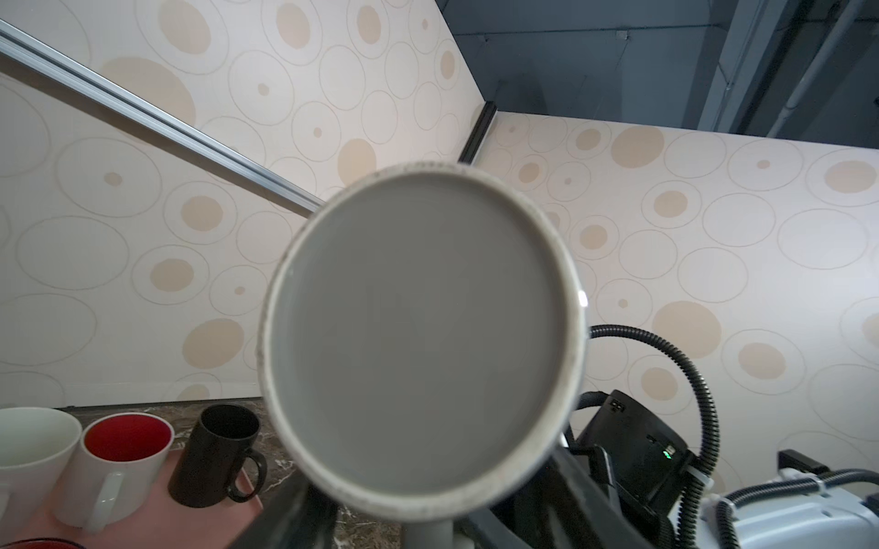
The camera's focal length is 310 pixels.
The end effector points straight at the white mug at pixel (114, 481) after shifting 0.342 meters to the left and 0.244 meters down.
